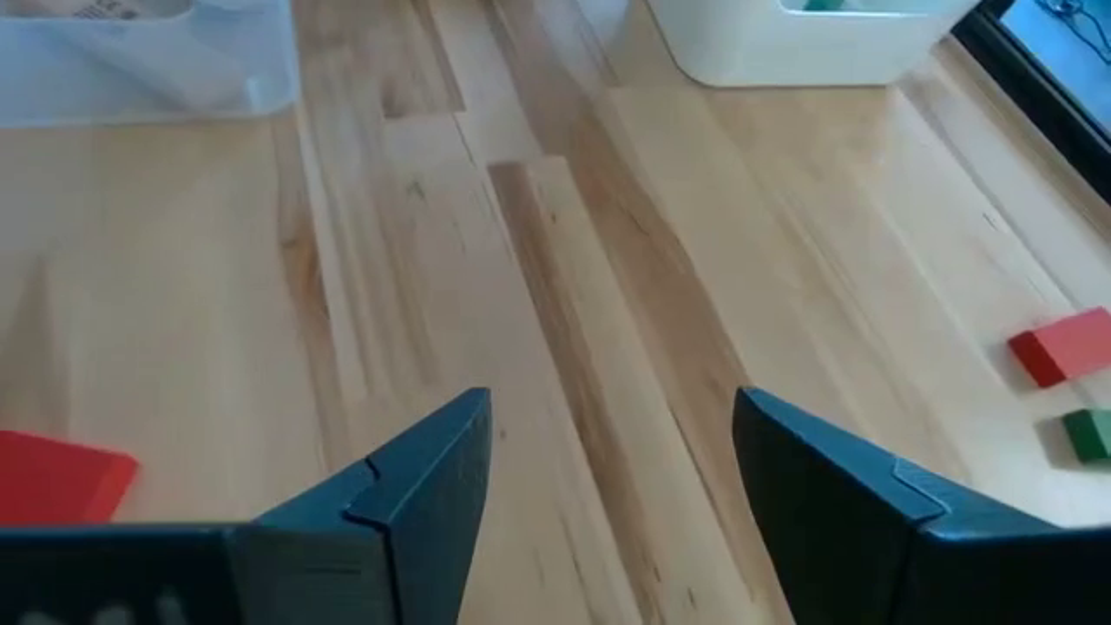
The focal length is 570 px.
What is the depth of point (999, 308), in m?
0.317
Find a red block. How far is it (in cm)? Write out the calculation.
Location: (1068, 348)
Endpoints: (1056, 322), (1075, 378)
Apparent size = sqrt((1075 - 1056)^2 + (378 - 322)^2) = 59 px
True size ≈ 3.1 cm
Distance = focal length * true size / apparent size = 570 * 3.1 / 59 = 29.9 cm
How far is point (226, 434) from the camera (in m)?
0.211
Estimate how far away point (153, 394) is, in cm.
21.3
